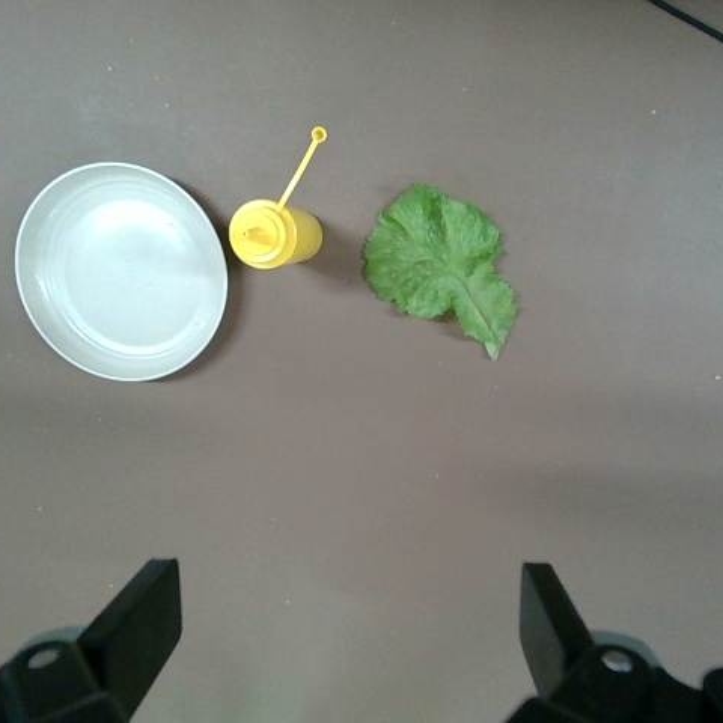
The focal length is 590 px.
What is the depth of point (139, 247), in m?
0.542
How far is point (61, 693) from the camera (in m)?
0.096
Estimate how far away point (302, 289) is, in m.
0.550
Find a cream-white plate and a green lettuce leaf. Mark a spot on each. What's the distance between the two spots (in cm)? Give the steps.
Cream-white plate: at (121, 262), depth: about 54.6 cm
Green lettuce leaf: at (431, 249), depth: about 52.3 cm
Gap across the image: about 29.0 cm
Depth gap = 54.6 - 52.3 = 2.3 cm
Total distance = sqrt(gap across the image^2 + depth gap^2) = sqrt(29.0^2 + 2.3^2) = 29.1 cm
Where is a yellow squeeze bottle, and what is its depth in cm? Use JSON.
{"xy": [274, 234], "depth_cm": 39.2}
